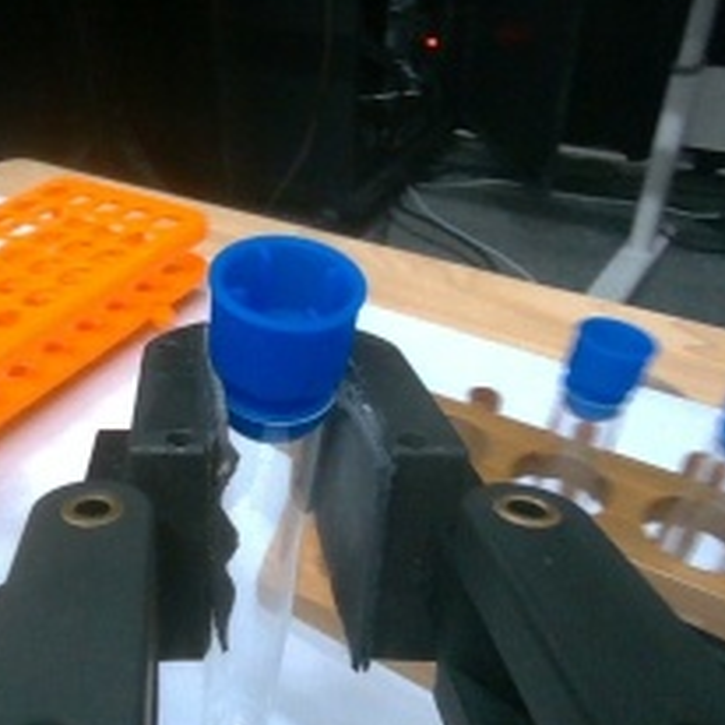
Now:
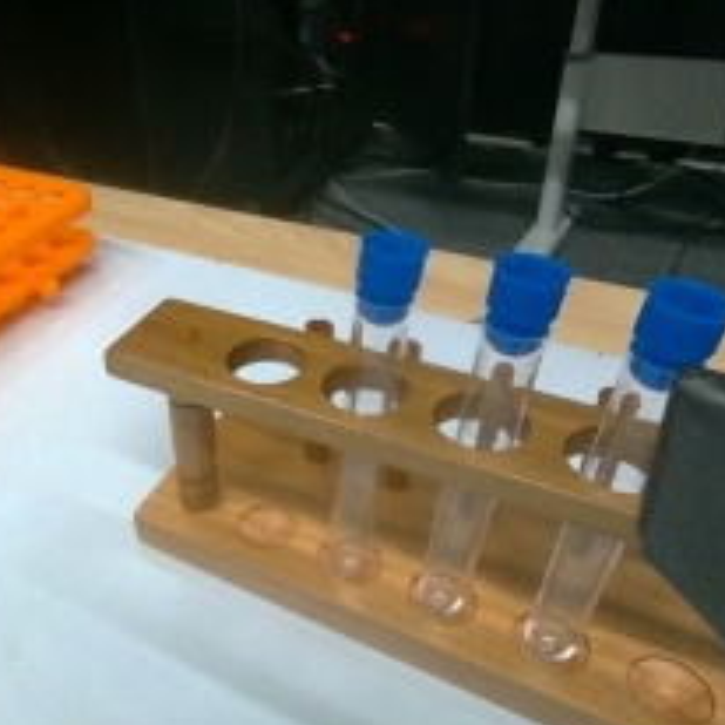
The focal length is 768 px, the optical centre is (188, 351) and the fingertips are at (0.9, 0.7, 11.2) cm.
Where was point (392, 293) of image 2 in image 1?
[610, 391]
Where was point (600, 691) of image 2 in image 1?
out of view
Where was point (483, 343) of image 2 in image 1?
[715, 449]
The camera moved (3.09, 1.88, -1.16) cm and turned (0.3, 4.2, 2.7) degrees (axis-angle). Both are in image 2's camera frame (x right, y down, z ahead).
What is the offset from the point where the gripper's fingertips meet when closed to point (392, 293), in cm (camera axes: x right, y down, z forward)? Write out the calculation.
In image 1: (610, 391)
Lens distortion: small
With the camera's turn undone = (610, 391) rotated by (-0.3, -4.2, -2.7) degrees = (541, 376)
Disparity in x = 541 - 392 = 149 px
Pixels from centre = 541 - 188 = 353 px
Depth = (focal length × move right - pixels from centre × move ahead) / disparity = (768 × 3.09 - 353 × (-1.16)) / 149 = (2373.12 - (-409.48)) / 149 = 2782.6 / 149 = 18.7 cm
Right of the camera = (x - centre x) × depth / focal length = (392 - 188) × 18.7 / 768 = 5.0 cm
Down from the camera = (y - centre y) × depth / focal length = (293 - 351) × 18.7 / 768 = -1.4 cm
Offset = (right, down, depth) - fingertips = (5.0, -1.4, 18.7) - (0.9, 0.7, 11.2) = (4.1, -2.1, 7.5) cm
Is that point where the fingertips would close? no
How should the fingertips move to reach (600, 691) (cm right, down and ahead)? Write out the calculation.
In image 1: out of view, so can't triangulate
Depth ≈ 20.1 cm
Right of the camera ≈ 10.9 cm
Down from the camera ≈ 9.0 cm
Offset = (right, down, depth) - fingertips = (10.9, 9.0, 20.1) - (0.9, 0.7, 11.2) = (10.0, 8.3, 8.9) cm
Is that point where the fingertips would close? no
